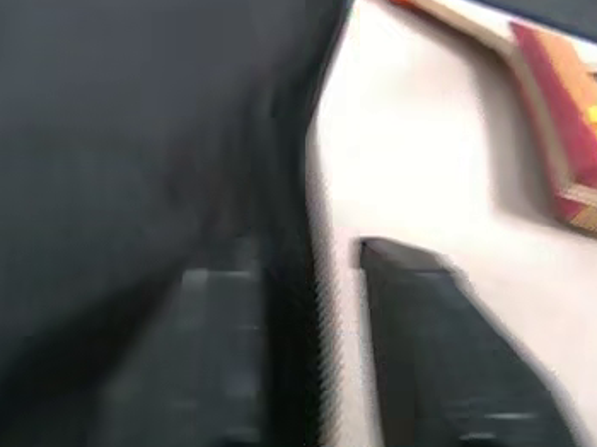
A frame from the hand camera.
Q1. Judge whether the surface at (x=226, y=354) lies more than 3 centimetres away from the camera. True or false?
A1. True.

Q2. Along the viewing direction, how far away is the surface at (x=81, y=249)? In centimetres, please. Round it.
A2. Depth: 10 centimetres.

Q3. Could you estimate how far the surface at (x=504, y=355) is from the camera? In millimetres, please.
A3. The depth is 70 millimetres.

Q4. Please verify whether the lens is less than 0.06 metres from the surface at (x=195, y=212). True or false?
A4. False.

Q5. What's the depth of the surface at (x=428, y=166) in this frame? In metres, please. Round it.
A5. 0.22 metres from the camera.

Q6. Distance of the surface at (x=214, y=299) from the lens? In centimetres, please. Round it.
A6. Roughly 7 centimetres from the viewpoint.

